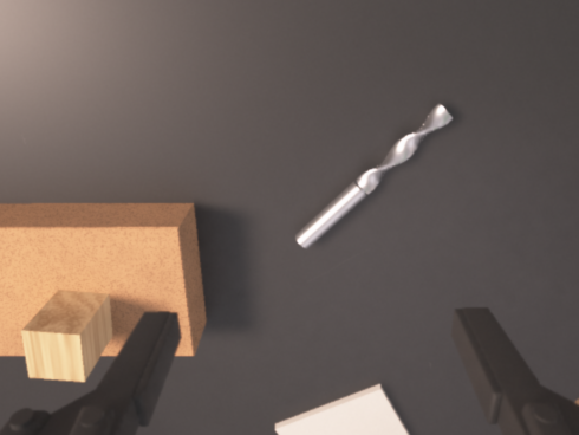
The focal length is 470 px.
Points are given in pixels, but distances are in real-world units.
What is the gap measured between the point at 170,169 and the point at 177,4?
0.312 feet

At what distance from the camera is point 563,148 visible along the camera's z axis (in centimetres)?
27.4

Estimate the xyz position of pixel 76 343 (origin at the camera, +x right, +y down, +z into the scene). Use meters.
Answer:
(-0.112, 0.066, 0.251)

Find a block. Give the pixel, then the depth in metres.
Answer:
(67,336), 0.249 metres

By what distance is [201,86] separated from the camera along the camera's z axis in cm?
26.9

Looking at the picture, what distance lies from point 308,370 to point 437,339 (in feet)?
0.319

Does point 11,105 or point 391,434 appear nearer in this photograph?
point 11,105

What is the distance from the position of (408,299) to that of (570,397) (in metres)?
0.157

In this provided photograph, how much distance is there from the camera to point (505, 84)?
0.261 metres

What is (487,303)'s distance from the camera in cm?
32.0

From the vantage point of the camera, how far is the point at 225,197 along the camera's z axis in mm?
296

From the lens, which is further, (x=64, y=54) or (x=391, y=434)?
(x=391, y=434)

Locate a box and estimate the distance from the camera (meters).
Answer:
(53, 253), 0.274 meters

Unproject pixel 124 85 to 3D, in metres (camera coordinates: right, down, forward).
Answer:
(-0.095, -0.076, 0.271)

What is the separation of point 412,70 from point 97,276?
219 millimetres

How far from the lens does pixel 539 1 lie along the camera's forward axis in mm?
243

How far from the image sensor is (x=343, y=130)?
0.276m

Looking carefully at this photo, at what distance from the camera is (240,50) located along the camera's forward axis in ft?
0.852
